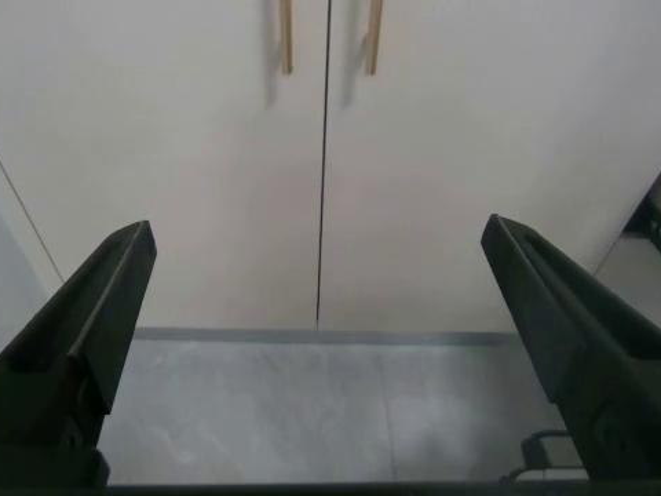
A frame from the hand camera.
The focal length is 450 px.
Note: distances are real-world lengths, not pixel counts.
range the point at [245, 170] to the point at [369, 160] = 14 centimetres
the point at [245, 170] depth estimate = 52 centimetres
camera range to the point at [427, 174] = 53 centimetres
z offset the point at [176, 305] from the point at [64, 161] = 18 centimetres
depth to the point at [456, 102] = 47 centimetres
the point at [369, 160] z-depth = 52 centimetres
